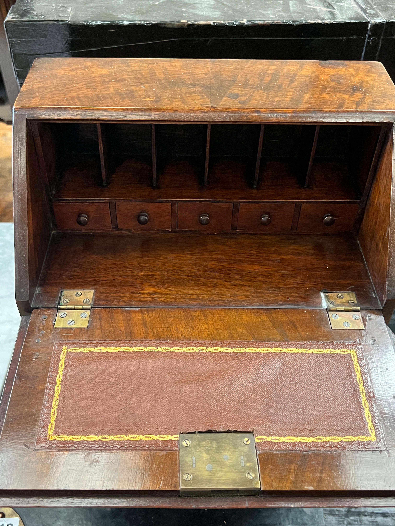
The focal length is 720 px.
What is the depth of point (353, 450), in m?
0.537
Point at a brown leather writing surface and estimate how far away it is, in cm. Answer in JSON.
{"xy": [207, 396], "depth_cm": 56.0}
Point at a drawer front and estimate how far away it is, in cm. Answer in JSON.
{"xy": [327, 218], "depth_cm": 66.3}
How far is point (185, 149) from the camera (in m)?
0.703
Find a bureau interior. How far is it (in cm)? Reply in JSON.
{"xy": [192, 197], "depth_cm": 65.3}
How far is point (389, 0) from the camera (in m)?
0.760
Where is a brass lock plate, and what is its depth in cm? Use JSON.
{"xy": [218, 464], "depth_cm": 53.0}
